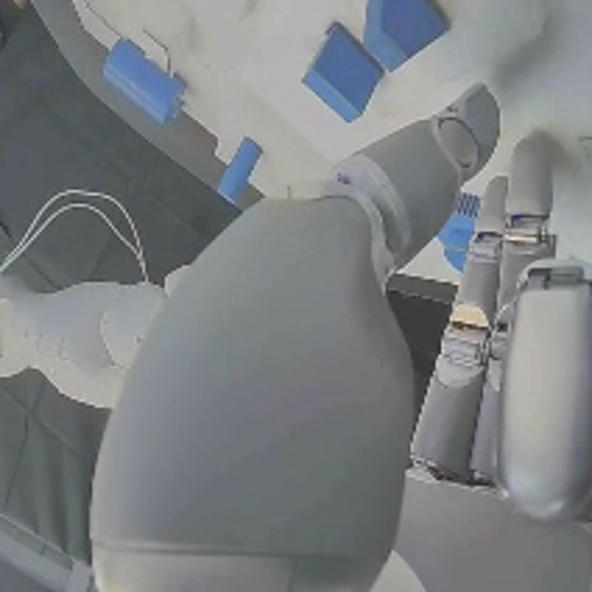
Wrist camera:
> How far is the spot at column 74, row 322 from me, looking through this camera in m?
0.412 metres
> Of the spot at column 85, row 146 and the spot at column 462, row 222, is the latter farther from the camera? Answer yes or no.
no
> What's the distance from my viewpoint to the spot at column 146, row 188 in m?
1.222 metres
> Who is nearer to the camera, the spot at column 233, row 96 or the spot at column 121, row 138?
the spot at column 233, row 96
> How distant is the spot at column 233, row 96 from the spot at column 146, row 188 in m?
1.110 metres
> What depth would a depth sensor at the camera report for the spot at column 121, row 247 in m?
1.214 metres
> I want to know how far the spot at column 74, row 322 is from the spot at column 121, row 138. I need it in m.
0.969 metres
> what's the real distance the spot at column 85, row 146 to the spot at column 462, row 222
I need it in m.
1.352 metres
